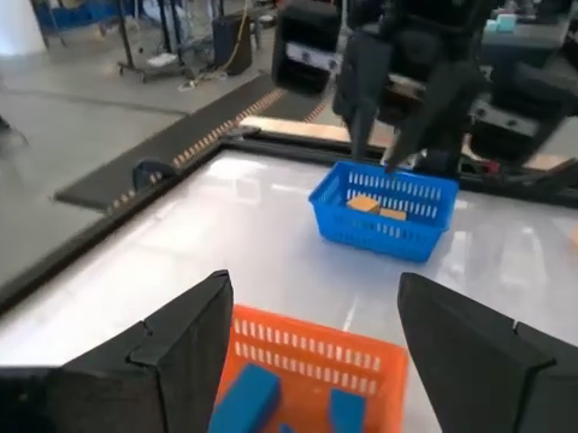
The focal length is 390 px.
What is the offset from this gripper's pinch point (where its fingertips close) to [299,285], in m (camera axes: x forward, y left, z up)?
(0.305, -0.003, -0.053)

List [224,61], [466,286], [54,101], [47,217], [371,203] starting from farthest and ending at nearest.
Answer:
[224,61] > [54,101] > [47,217] > [371,203] > [466,286]

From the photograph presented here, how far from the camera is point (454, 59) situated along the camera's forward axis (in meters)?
0.252

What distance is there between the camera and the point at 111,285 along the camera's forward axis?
0.416m

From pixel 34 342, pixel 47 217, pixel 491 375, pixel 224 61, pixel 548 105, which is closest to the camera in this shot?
pixel 491 375

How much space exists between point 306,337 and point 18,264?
1.923 metres

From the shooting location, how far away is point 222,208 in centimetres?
54.3

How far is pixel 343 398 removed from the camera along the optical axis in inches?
10.72

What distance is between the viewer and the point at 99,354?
61 mm

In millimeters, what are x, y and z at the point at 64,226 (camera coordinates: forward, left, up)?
(2001, 1172, -53)

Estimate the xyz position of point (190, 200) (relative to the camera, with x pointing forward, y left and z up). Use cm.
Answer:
(56.3, 14.2, 2.3)

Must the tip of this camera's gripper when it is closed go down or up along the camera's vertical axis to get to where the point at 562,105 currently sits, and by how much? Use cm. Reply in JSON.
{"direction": "up", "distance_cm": 8.6}

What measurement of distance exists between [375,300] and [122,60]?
17.585ft

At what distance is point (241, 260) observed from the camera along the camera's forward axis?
45.0cm

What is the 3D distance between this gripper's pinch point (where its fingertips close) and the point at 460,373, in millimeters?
43

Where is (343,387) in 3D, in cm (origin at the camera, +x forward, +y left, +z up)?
(30.5, -4.3, -13.5)

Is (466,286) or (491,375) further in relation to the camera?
(466,286)

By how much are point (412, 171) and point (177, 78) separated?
4.276 meters

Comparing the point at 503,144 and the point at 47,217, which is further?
the point at 47,217

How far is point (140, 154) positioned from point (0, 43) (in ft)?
11.921

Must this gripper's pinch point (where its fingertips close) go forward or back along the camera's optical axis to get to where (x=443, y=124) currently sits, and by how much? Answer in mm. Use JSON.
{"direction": "forward", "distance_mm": 141}

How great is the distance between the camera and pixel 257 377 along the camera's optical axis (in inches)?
11.30

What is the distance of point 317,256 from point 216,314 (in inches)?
14.62

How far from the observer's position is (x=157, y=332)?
0.069 metres

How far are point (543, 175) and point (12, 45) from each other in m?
6.045

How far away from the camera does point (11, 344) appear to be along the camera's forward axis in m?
0.349
